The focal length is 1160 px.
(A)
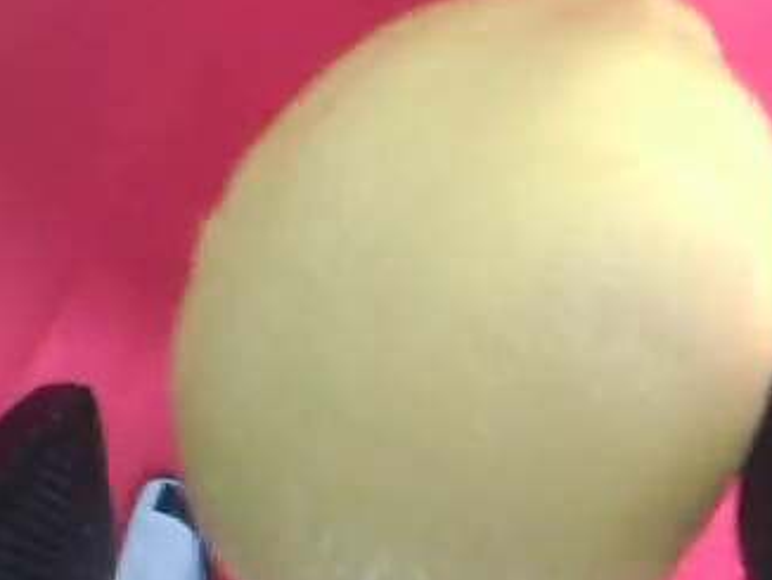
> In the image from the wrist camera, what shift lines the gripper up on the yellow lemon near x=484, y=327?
0.5 centimeters to the right, then 2.4 centimeters up
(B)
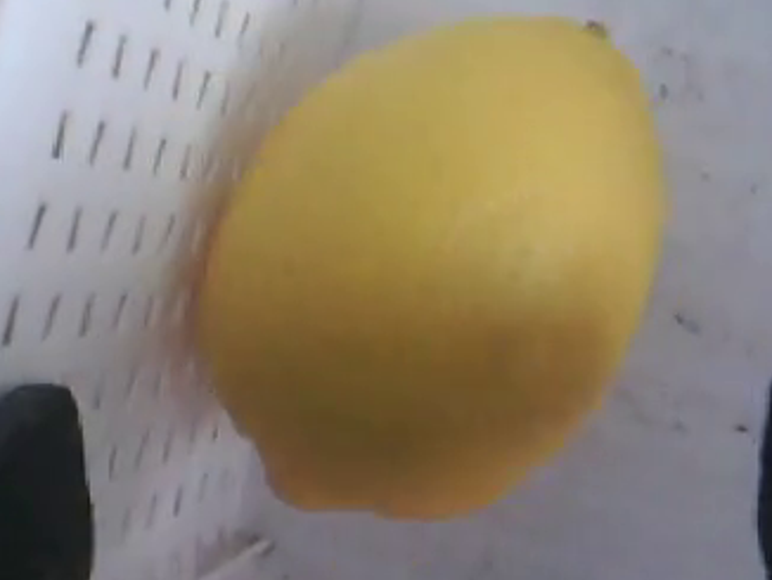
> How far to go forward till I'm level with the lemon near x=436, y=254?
1.9 centimeters
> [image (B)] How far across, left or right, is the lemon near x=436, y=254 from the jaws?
0.2 centimeters to the right
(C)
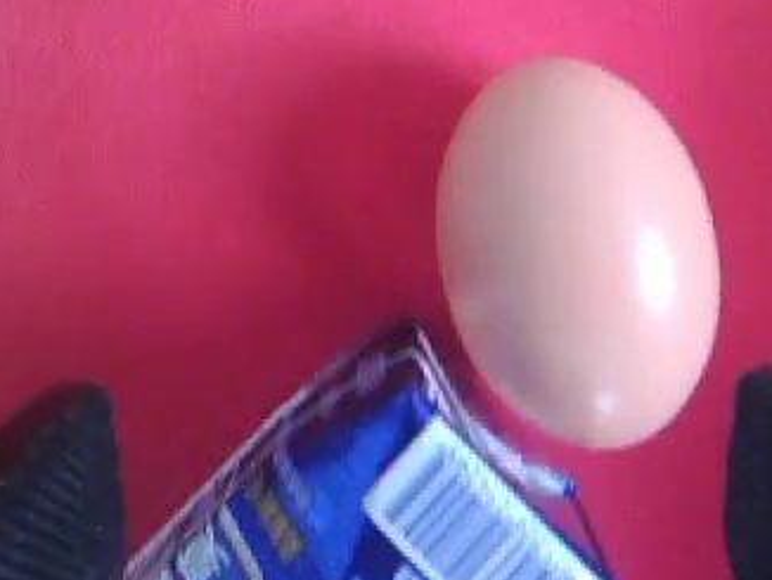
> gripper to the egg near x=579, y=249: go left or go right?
Right
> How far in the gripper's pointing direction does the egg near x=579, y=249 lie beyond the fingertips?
4.2 centimeters
